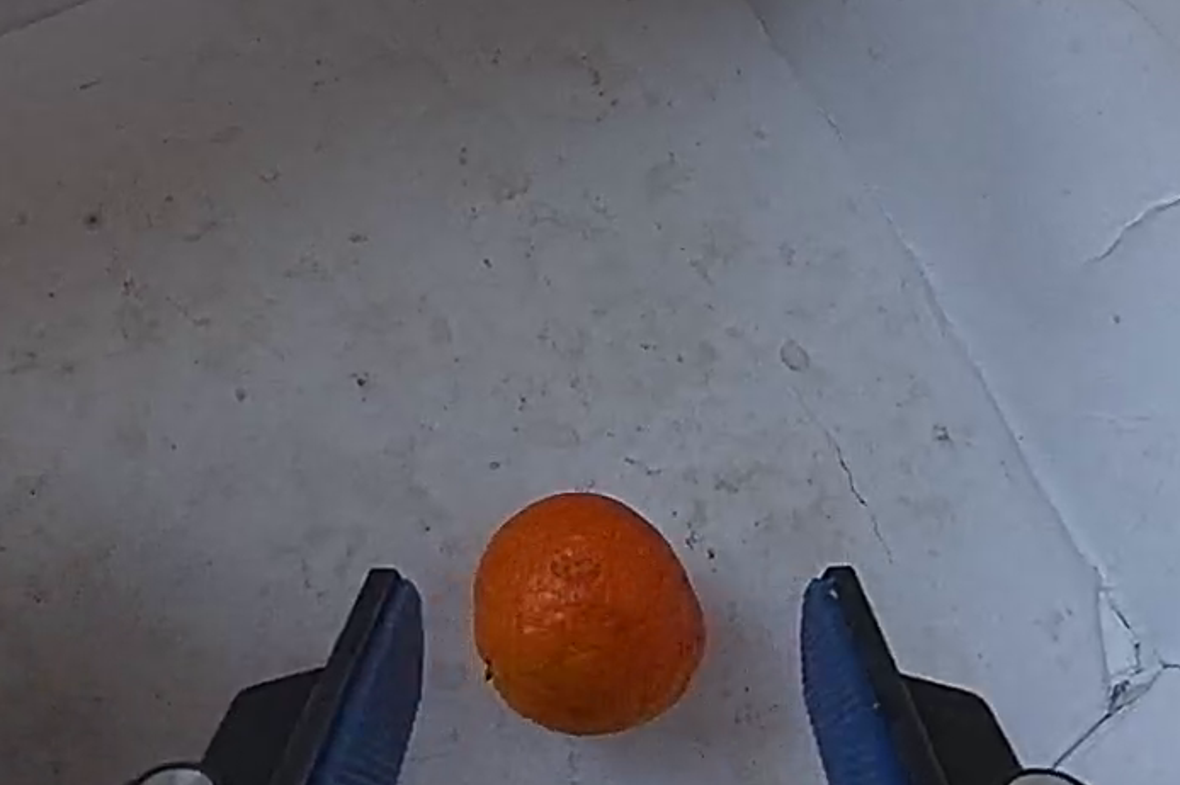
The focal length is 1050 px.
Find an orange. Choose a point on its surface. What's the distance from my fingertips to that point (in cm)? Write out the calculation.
Where the fingertips would meet: at (626, 631), depth ≈ 12.9 cm
Orange: at (585, 598), depth ≈ 14.2 cm
Ahead = object depth - fingertip depth = 14.2 - 12.9 = 1.3 cm
Right of the fingertips ≈ -0.6 cm
Down from the fingertips ≈ -0.1 cm
Total distance = √(ahead² + right² + down²) = √(1.3² + (-0.6)² + (-0.1)²) = 1.4 cm
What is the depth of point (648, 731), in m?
0.18
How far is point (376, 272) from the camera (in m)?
0.19
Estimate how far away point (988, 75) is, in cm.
19.7
